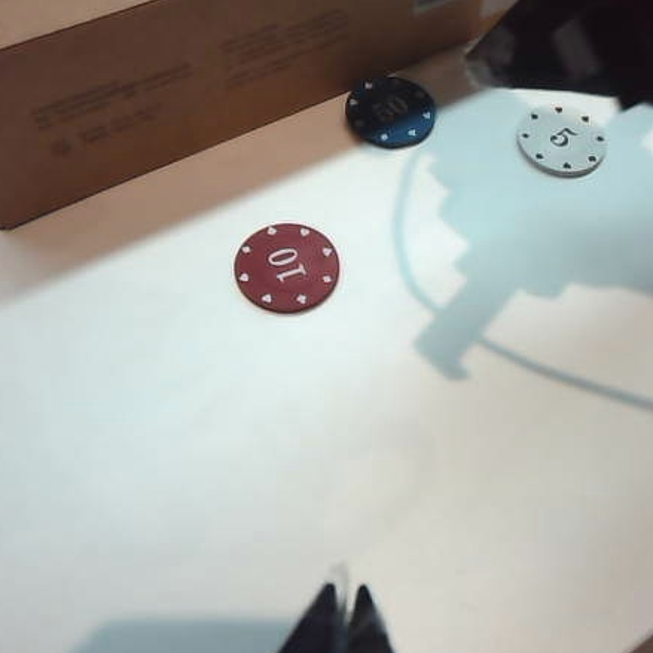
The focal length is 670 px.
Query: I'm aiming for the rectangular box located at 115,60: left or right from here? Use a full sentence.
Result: To grasp the rectangular box located at 115,60, the jaws have to slide left.
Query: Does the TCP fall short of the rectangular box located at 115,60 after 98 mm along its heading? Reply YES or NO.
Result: YES
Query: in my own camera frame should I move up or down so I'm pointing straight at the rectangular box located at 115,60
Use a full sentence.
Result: In the wrist camera frame, the gripper points at the rectangular box located at 115,60 by going up.
